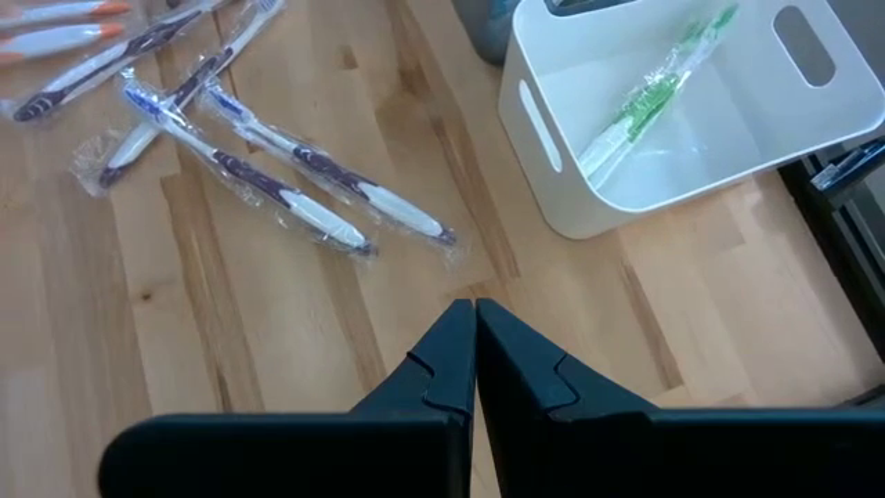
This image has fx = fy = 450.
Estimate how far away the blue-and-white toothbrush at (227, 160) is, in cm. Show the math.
True size ~ 18.4 cm
Endpoints: (124, 90), (368, 255)
Size in the image = sqrt((368 - 124)**2 + (255 - 90)**2) = 295 px
Depth = focal length * true size / size in the image = 450 * 18.4 / 295 = 28.1 cm
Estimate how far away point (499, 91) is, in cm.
32.5
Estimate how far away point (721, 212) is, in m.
0.320
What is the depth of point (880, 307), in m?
0.298
